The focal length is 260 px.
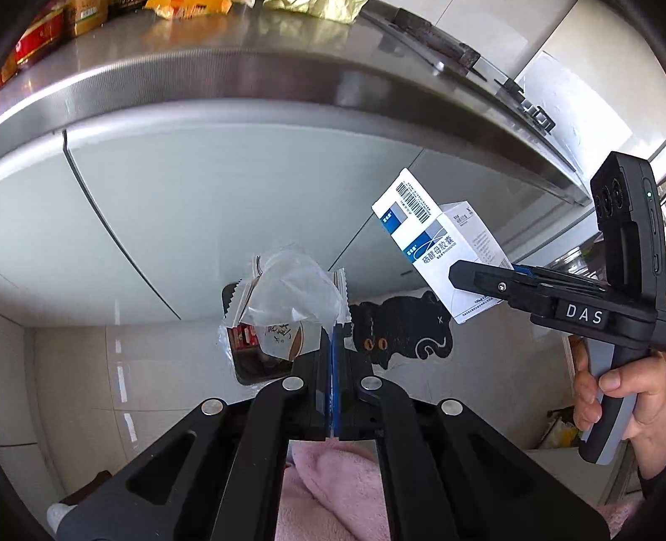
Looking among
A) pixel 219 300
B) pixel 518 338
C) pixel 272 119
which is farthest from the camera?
pixel 518 338

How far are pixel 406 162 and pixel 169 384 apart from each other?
0.854 metres

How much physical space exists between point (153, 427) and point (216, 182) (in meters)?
0.811

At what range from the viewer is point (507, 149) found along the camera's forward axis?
9.43 inches

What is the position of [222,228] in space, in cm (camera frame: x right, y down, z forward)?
(-14.7, -5.5, 31.7)

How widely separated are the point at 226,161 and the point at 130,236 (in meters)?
0.187

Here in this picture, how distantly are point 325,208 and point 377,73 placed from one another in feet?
0.674

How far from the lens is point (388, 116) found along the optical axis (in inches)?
7.22

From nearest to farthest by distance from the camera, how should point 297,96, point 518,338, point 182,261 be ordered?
point 297,96 → point 182,261 → point 518,338

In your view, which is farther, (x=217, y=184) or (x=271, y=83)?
(x=217, y=184)

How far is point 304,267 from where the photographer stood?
128 millimetres

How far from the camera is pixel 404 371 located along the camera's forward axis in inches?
36.19

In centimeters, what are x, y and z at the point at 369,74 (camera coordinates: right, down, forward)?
(2.5, -13.6, 14.1)

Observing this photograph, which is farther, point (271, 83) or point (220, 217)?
point (220, 217)

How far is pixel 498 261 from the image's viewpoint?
0.153 meters

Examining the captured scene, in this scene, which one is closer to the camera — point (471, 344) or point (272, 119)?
point (272, 119)

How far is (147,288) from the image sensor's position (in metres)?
0.421

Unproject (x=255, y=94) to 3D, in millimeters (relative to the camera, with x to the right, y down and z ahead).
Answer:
(-52, -117, 137)

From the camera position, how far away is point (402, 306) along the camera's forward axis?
3.393ft

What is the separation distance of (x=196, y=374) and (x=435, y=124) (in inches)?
33.50

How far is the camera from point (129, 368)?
1.966 ft

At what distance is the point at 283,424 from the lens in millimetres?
62

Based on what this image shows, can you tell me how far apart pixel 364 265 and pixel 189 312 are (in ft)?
1.601
